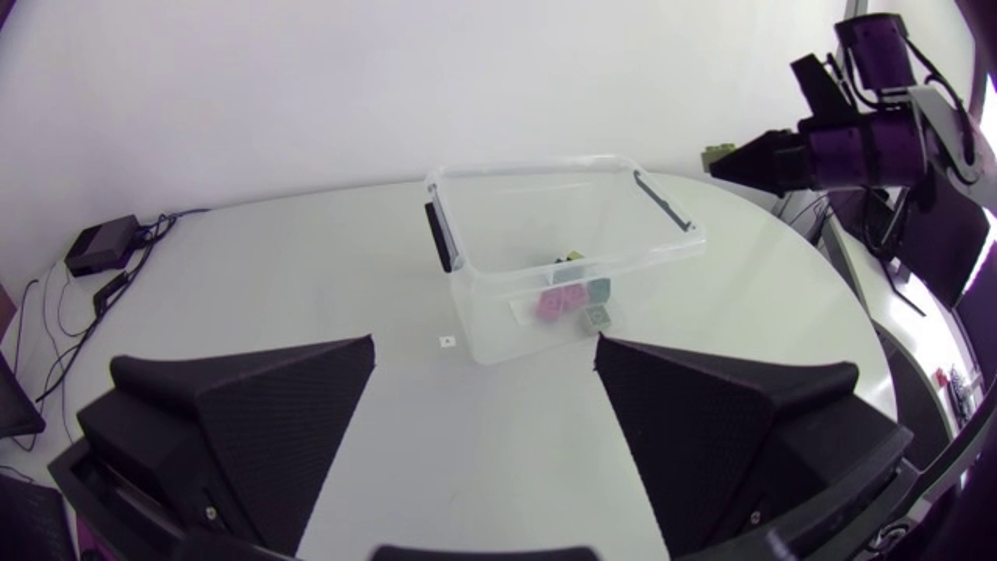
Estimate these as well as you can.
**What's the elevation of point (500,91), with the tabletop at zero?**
0.181 meters

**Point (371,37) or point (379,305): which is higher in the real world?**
point (371,37)

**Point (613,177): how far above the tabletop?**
0.148 meters

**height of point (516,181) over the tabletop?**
0.152 meters

